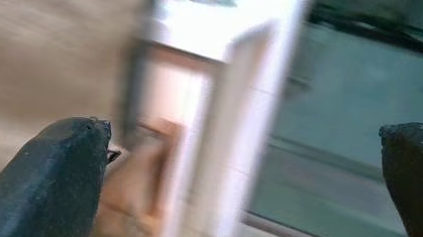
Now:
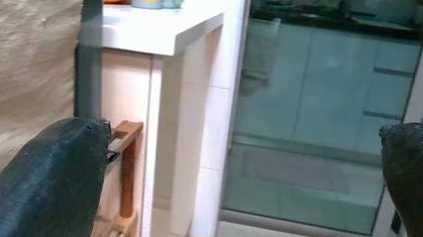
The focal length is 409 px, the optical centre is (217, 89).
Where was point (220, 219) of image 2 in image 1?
[243, 222]
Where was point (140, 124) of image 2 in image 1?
[175, 123]
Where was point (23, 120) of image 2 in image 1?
hidden
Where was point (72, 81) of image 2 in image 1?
[118, 79]
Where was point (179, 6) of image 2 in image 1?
[232, 3]
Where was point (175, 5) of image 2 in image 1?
[228, 1]
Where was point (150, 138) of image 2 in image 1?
[186, 139]
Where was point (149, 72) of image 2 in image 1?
[192, 71]
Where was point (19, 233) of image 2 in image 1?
on the gripper
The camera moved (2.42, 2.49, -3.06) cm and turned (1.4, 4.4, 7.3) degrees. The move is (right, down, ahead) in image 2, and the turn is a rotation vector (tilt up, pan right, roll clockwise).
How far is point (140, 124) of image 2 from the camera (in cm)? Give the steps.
Match in image 1: (175, 123)
Lens distortion: small
Without the rotation = (175, 123) rotated by (-1.4, -4.4, -7.3) degrees = (148, 141)
Shift in y = 141 − 124 = 17 px
Pixels from centre = 141 − 89 = 52 px
Depth = (focal length × move down − pixels from centre × move ahead) / shift = (409 × 2.49 − 52 × (-3.06)) / 17 = (1018.41 − (-159.12)) / 17 = 1177.53 / 17 = 69.3 cm
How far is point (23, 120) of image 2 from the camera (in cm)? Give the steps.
Match in image 1: hidden, so can't triangulate
Depth by eye ≈ 37.5 cm
